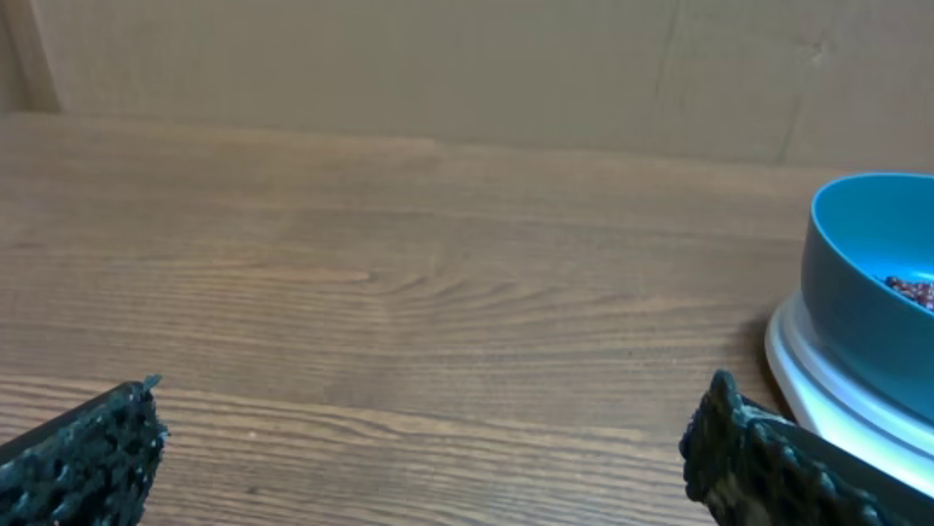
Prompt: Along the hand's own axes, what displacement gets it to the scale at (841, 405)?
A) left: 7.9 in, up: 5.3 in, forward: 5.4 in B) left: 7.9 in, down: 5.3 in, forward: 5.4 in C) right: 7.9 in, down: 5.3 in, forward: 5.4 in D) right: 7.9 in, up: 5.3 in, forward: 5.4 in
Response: C)

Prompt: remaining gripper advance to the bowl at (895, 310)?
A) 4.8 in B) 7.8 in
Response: A)

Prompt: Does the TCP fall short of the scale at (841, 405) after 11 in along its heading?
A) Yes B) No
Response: B)

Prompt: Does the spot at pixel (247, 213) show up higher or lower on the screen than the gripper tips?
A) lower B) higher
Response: B)

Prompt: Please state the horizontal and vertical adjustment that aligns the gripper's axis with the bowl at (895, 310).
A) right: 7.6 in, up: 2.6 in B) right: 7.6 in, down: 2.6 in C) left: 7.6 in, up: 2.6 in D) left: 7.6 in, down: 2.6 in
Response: B)

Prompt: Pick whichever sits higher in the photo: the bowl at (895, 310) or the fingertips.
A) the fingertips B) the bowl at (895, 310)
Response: B)

